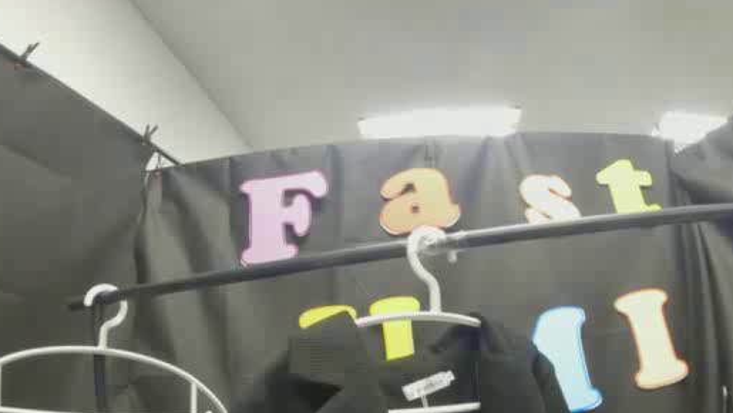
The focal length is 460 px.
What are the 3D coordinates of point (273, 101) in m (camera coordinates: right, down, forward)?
(-0.624, -0.839, 3.039)

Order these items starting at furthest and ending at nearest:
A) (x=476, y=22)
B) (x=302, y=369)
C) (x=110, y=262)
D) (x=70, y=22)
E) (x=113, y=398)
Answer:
(x=476, y=22), (x=70, y=22), (x=110, y=262), (x=113, y=398), (x=302, y=369)

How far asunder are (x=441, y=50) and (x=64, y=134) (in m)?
2.125

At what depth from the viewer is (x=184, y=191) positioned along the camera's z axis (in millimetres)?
1549

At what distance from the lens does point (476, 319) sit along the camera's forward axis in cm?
45.5

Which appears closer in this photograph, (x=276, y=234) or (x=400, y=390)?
(x=400, y=390)

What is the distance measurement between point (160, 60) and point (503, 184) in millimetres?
1995

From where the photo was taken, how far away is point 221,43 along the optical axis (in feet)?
8.198

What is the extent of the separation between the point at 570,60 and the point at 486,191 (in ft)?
5.686

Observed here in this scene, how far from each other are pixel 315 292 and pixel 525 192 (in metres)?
0.702

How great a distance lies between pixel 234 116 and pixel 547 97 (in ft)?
7.033

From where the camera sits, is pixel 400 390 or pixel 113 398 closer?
pixel 400 390

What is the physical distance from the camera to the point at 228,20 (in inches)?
92.33

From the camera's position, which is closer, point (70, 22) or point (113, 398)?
point (113, 398)

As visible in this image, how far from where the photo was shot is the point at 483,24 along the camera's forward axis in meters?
2.374

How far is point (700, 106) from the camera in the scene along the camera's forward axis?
94.68 inches

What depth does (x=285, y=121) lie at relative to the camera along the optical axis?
3233 millimetres

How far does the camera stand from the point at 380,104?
3.110 meters

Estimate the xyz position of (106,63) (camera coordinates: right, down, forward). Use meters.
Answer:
(-1.159, -0.812, 1.756)

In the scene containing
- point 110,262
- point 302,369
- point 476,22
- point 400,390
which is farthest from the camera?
point 476,22

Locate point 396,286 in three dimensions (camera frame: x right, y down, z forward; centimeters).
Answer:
(8.1, 24.6, 121.1)

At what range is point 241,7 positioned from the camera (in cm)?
227.2

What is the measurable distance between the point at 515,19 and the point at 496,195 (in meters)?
1.595
